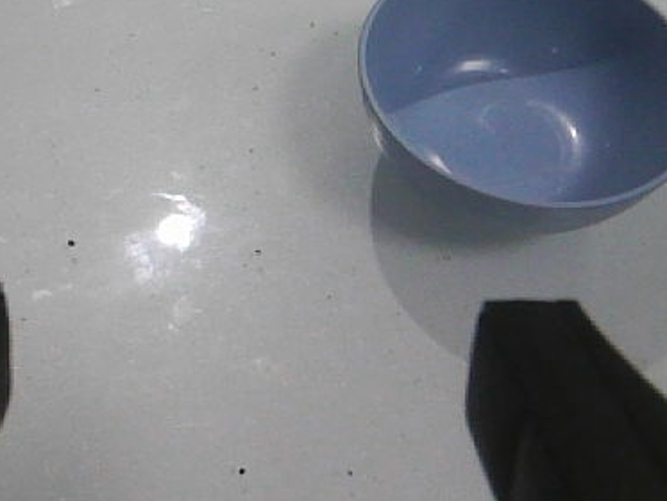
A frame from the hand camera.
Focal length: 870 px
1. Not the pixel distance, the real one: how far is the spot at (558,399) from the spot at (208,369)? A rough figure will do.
0.25 m
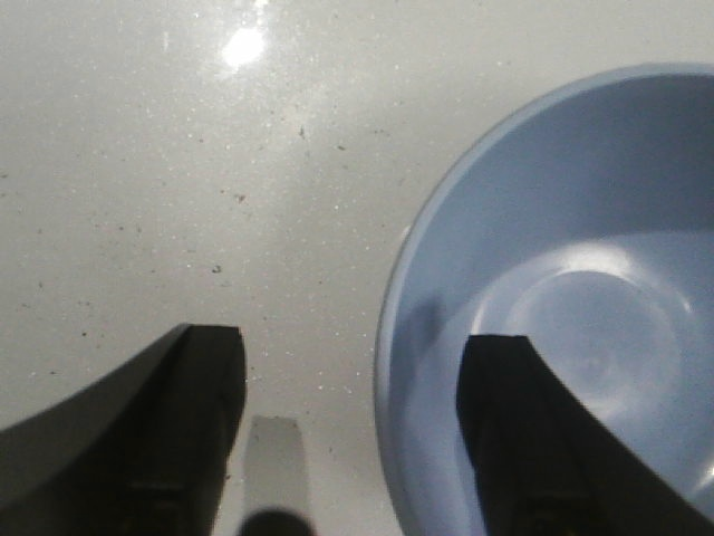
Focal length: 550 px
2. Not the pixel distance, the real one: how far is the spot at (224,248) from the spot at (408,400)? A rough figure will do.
0.07 m
